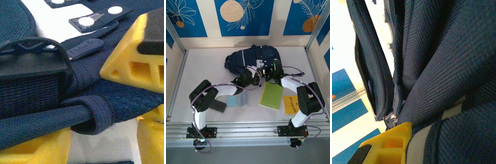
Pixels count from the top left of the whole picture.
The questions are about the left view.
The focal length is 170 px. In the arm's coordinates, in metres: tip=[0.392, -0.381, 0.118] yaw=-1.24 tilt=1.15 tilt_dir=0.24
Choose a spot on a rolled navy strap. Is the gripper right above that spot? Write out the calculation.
Rolled navy strap: at (40, 123)
Going straight down, the gripper lands at: (102, 128)
Offset right in the picture ≈ -0.029 m
Offset up in the picture ≈ -0.009 m (measured in the arm's xy plane; from this camera angle, the point appears above the landing spot)
Picture right, in the arm's axes = (cos(yaw), sin(yaw)) = (cos(-1.24), sin(-1.24)) = (0.325, -0.946)
Picture up, in the arm's axes = (-sin(yaw), cos(yaw)) = (0.946, 0.325)
Move = offset right × picture right + offset up × picture up = -0.029 × (0.325, -0.946) + (-0.009) × (0.946, 0.325) = (-0.018, 0.025) m
Target = tip + move = (0.392, -0.381) + (-0.018, 0.025) = (0.374, -0.356) m
Length of the move = √((-0.018)² + 0.025²) = 0.031 m
Lined up (within 0.02 m)? 0.031 ≥ 0.02, so no
